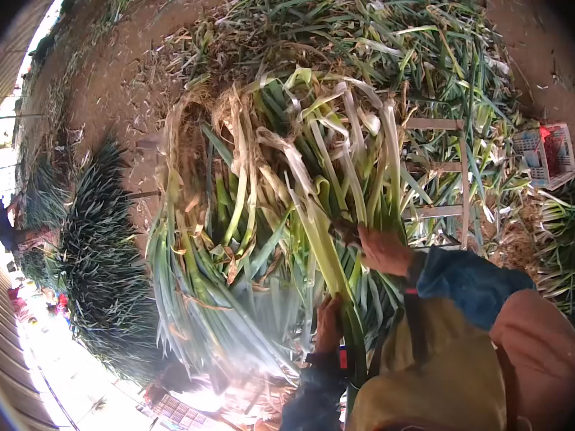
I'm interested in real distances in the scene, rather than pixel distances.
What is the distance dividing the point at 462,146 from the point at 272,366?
3.510 ft

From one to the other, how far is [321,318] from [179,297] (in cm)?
41.8

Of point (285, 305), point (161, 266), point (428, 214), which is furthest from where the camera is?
point (428, 214)

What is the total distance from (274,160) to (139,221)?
1335 millimetres

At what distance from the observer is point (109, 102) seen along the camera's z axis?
51.35 inches

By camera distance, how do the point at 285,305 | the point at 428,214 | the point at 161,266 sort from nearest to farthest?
the point at 161,266
the point at 285,305
the point at 428,214

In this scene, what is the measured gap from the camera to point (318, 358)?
0.368 m

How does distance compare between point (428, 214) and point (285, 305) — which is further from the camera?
point (428, 214)

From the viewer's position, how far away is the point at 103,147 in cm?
134.6

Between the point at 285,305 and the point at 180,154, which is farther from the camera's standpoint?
the point at 285,305

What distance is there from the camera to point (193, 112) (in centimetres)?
58.0

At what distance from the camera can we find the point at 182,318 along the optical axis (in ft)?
1.931

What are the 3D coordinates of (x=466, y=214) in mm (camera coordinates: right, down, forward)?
(726, -9, 680)

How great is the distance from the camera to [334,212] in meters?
0.585

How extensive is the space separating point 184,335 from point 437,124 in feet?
4.016

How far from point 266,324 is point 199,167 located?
1.738 ft

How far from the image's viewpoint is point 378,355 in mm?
414

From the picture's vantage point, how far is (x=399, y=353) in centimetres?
34.5

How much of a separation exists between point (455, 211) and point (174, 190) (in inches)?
38.70

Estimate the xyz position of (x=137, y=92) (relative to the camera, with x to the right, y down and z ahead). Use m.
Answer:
(-1.188, -0.979, 1.246)

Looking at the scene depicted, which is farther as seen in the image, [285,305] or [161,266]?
[285,305]

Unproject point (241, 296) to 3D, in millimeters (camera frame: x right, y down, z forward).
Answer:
(-133, 235, 604)

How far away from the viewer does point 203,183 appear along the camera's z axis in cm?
58.8
